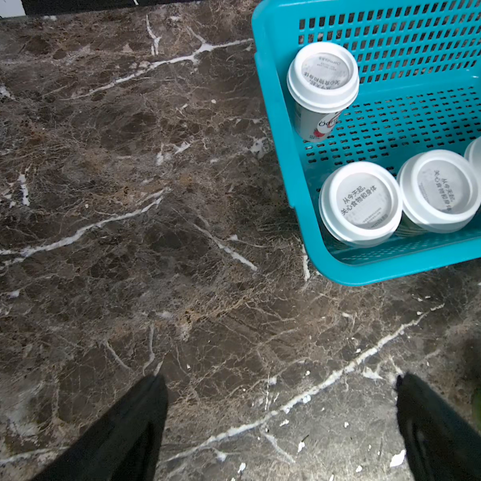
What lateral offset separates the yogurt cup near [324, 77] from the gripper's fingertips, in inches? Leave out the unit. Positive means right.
1.7

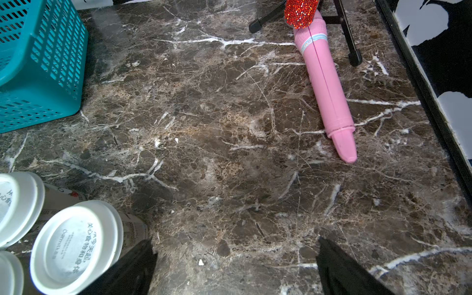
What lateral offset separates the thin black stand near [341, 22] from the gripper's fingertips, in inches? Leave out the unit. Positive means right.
6.3

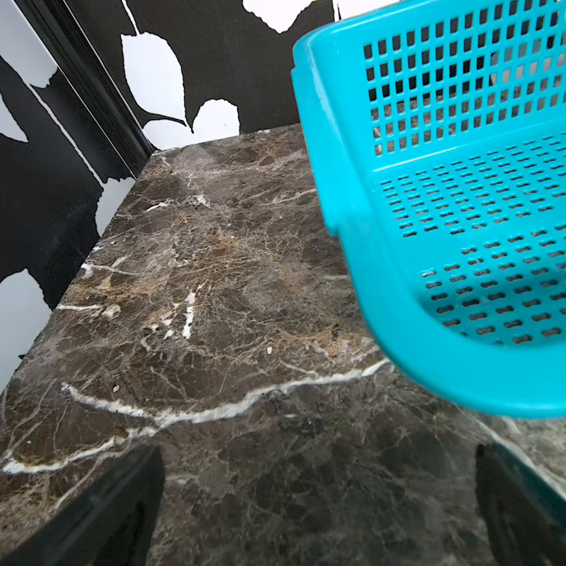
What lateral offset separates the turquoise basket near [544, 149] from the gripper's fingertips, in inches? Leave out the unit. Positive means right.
7.2

